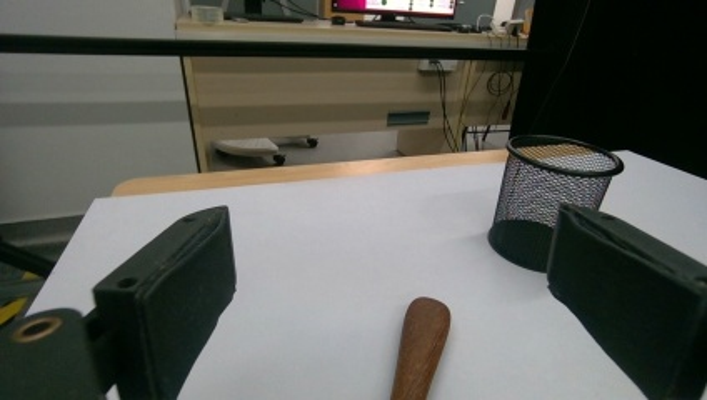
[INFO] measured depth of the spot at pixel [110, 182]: 1.29 m
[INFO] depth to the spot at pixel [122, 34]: 1.10 m
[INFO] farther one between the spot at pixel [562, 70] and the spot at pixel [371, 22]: the spot at pixel [371, 22]
